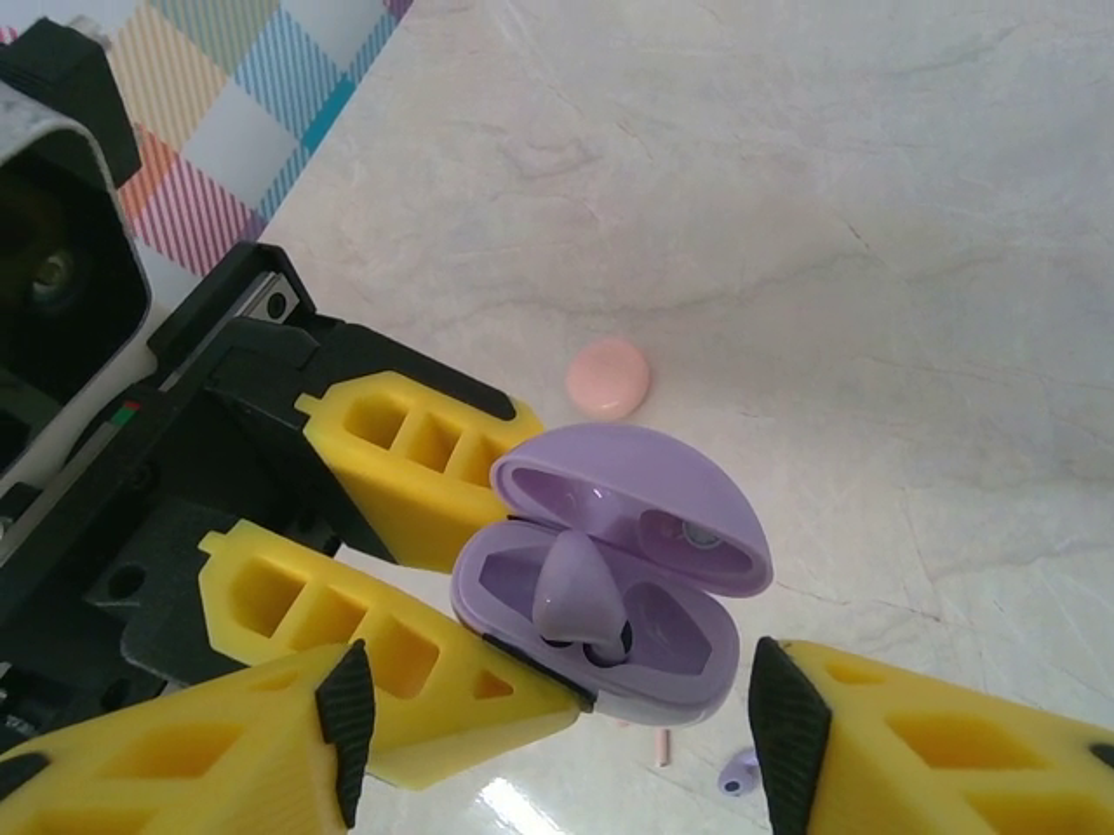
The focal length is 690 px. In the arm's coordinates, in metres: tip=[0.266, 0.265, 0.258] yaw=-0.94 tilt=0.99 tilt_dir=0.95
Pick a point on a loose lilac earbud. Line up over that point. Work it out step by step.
Loose lilac earbud: at (740, 773)
Where the gripper would land: (603, 686)
Offset right in the picture ≈ -0.030 m, after correcting for the viewing angle (in raw pixels, the point is right of the landing spot)
Offset up in the picture ≈ -0.017 m
Picture right, in the arm's axes = (cos(yaw), sin(yaw)) = (cos(-0.94), sin(-0.94)) = (0.590, -0.808)
Picture up, in the arm's axes = (-sin(yaw), cos(yaw)) = (0.808, 0.590)
Move = offset right × picture right + offset up × picture up = -0.030 × (0.590, -0.808) + (-0.017) × (0.808, 0.590) = (-0.031, 0.014) m
Goal = tip + move = (0.266, 0.265) + (-0.031, 0.014) = (0.235, 0.279) m
Distance to move = √((-0.031)² + 0.014²) = 0.034 m
Lined up to begin with (within 0.02 m)? 0.034 ≥ 0.02, so no
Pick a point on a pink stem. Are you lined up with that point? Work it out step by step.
Pink stem: at (662, 750)
Where the gripper would land: (603, 686)
Offset right in the picture ≈ -0.065 m, after correcting for the viewing angle (in raw pixels, the point is right of the landing spot)
Offset up in the picture ≈ -0.008 m
Picture right, in the arm's axes = (cos(yaw), sin(yaw)) = (cos(-0.94), sin(-0.94)) = (0.590, -0.808)
Picture up, in the arm's axes = (-sin(yaw), cos(yaw)) = (0.808, 0.590)
Move = offset right × picture right + offset up × picture up = -0.065 × (0.590, -0.808) + (-0.008) × (0.808, 0.590) = (-0.045, 0.048) m
Goal = tip + move = (0.266, 0.265) + (-0.045, 0.048) = (0.221, 0.313) m
Distance to move = √((-0.045)² + 0.048²) = 0.066 m
Lined up (within 0.02 m)? 0.066 ≥ 0.02, so no
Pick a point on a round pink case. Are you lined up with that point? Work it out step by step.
Round pink case: at (610, 376)
Where the gripper would land: (603, 686)
Offset right in the picture ≈ -0.072 m
Offset up in the picture ≈ 0.180 m
Picture right, in the arm's axes = (cos(yaw), sin(yaw)) = (cos(-0.94), sin(-0.94)) = (0.590, -0.808)
Picture up, in the arm's axes = (-sin(yaw), cos(yaw)) = (0.808, 0.590)
Move = offset right × picture right + offset up × picture up = -0.072 × (0.590, -0.808) + 0.180 × (0.808, 0.590) = (0.103, 0.164) m
Goal = tip + move = (0.266, 0.265) + (0.103, 0.164) = (0.369, 0.429) m
Distance to move = √(0.103² + 0.164²) = 0.194 m
Lined up (within 0.02 m)? 0.194 ≥ 0.02, so no
